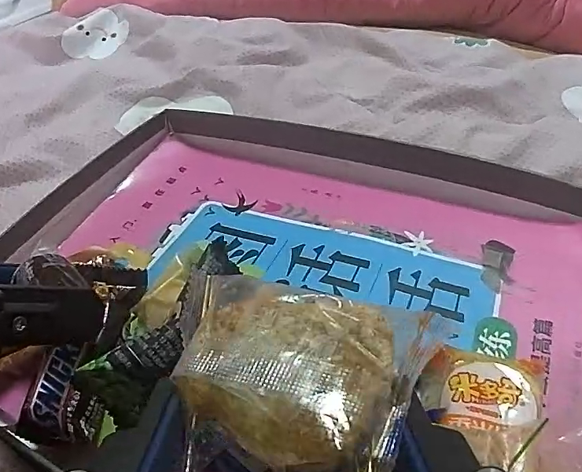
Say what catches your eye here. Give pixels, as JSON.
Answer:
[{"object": "clear-wrapped rice cracker", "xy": [292, 382]}]

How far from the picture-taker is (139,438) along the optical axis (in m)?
0.088

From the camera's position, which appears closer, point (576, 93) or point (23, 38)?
point (576, 93)

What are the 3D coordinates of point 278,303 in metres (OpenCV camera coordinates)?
(-0.003, 0.017, 0.119)

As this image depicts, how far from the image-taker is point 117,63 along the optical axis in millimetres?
463

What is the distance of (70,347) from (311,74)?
1.045ft

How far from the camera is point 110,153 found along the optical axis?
27.7 centimetres

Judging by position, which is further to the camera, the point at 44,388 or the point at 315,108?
the point at 315,108

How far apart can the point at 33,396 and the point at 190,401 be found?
86 mm

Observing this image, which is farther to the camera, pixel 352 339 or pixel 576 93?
pixel 576 93

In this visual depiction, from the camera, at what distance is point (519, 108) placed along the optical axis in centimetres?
34.1

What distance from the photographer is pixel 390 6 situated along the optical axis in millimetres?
592

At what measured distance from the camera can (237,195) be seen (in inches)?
11.04

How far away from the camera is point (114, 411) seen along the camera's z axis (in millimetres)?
139

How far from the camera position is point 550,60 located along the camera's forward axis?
399 mm

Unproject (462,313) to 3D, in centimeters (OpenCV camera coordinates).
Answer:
(7.6, 3.4, 20.4)

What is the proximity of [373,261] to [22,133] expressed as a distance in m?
0.301

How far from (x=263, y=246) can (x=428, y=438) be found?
6.46 inches
